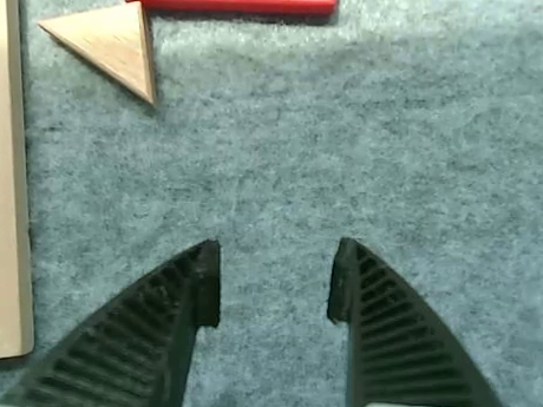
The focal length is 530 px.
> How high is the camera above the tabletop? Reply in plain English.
It's 16.8 cm up.
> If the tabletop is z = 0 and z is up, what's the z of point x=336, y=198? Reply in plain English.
Its height is 0.0 cm.
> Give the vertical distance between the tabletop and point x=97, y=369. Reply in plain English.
It's 7.9 cm up.
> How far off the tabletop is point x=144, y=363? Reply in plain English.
It's 7.7 cm up.
